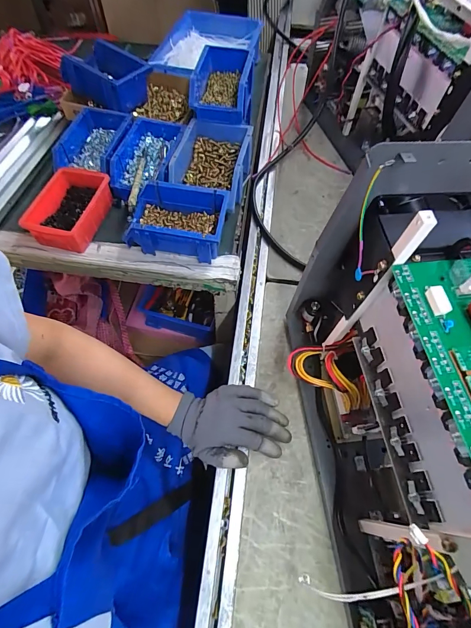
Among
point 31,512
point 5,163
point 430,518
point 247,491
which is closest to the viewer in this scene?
point 31,512

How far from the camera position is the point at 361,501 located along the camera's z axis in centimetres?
42.2

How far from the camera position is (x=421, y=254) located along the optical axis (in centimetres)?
30.4

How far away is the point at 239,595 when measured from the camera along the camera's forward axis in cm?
38.1

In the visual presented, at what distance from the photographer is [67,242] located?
543mm

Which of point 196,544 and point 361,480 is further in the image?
point 196,544

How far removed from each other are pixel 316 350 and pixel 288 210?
1.110 ft

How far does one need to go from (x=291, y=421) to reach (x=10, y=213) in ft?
1.92

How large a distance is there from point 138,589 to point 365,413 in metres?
0.36

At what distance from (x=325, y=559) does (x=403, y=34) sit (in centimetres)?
78.0

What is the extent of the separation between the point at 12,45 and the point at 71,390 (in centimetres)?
87.5

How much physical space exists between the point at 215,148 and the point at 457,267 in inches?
20.20

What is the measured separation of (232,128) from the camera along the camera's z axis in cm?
64.3

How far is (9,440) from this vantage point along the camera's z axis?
19.5cm

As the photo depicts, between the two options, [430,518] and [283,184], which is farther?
[283,184]

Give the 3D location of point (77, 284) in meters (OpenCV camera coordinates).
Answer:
(-0.384, -0.072, 0.815)

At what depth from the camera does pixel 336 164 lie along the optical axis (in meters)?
0.73

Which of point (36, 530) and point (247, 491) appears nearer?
point (36, 530)

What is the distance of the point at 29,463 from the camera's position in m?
0.20

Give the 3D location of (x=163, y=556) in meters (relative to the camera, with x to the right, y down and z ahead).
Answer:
(-0.100, 0.335, 0.466)

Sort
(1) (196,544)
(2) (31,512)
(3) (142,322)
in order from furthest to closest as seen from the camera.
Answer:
(3) (142,322), (1) (196,544), (2) (31,512)

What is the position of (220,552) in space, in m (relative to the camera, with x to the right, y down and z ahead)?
(-0.018, 0.287, 0.407)

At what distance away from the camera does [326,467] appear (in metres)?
0.45
